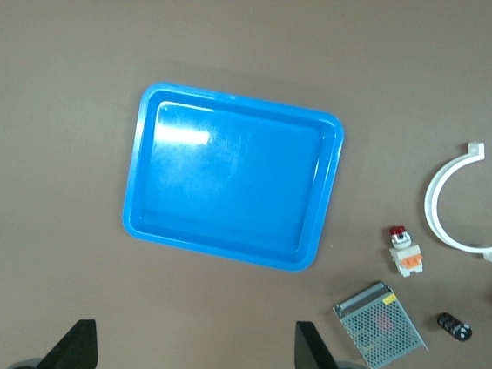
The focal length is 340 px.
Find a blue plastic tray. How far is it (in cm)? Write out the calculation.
Pixel: (232, 173)
Endpoints: (132, 156), (329, 195)
Size in pixels = √((329 − 132)² + (195 − 156)²) = 201 px
Physical size ≈ 33.2 cm
Depth = focal length × physical size / size in pixels = 340 × 33.2 / 201 = 56.2 cm
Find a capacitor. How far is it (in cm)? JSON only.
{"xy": [454, 326], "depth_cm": 55.0}
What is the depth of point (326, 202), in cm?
55.3
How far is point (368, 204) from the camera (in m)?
0.575
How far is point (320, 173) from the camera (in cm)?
56.1
